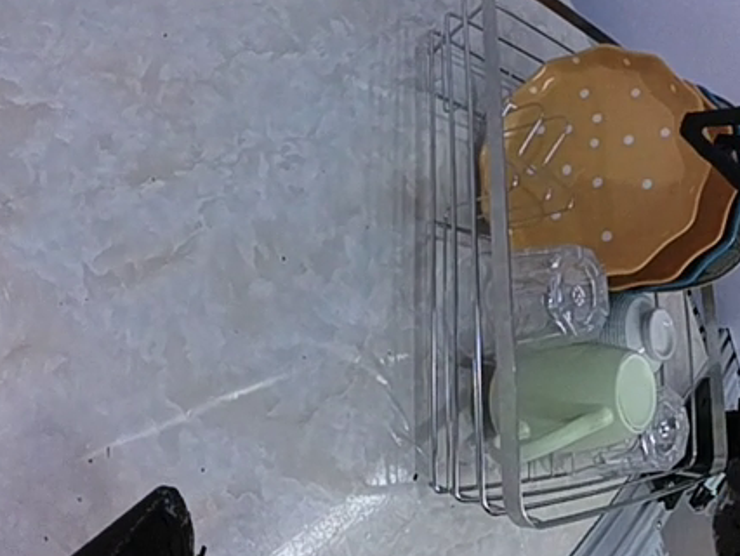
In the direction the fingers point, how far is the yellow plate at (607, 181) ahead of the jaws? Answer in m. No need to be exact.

0.36

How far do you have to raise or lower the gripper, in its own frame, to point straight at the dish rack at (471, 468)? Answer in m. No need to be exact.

0.28 down

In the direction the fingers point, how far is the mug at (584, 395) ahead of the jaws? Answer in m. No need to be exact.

0.23

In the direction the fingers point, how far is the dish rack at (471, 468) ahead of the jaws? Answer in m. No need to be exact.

0.25

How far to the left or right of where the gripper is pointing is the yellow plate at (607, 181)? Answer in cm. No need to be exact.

12 to the right

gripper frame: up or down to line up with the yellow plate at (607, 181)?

down

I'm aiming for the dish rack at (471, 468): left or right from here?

right

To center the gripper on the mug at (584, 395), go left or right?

right

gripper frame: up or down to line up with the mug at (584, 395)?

down

